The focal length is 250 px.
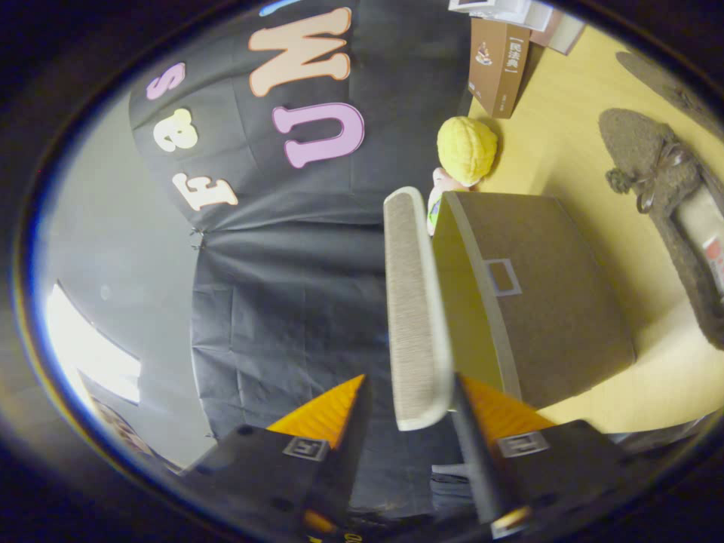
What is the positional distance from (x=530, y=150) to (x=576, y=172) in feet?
0.40

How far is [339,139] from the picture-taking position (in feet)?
2.43

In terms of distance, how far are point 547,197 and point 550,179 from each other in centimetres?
4.8

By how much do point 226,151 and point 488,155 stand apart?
2.905ft

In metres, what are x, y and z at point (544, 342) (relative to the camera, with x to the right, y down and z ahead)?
(0.142, 0.065, 0.149)

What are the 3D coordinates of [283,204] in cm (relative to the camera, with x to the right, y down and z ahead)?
(-35.1, -33.3, 101.4)

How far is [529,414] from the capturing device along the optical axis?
72 millimetres

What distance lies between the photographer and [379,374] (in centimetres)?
83.8

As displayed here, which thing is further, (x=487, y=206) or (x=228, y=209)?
(x=228, y=209)

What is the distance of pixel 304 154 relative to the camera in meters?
0.80

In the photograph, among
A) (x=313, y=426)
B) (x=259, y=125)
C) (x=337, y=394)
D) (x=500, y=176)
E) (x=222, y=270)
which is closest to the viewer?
(x=313, y=426)

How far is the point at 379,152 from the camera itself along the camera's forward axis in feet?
2.58

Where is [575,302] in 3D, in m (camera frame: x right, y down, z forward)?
(0.195, 0.032, 0.165)

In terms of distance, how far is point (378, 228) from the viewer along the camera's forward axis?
1.06 m

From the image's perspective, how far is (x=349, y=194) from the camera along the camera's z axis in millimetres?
968

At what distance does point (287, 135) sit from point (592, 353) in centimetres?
97.4

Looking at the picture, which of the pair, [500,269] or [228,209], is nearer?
[500,269]

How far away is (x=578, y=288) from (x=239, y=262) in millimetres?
1137

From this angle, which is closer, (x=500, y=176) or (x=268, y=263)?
(x=500, y=176)

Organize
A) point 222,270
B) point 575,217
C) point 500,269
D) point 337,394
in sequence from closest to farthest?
point 337,394 < point 500,269 < point 575,217 < point 222,270

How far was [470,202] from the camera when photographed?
247 mm

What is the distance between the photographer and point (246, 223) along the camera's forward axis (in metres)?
1.10

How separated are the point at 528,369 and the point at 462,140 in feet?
1.50
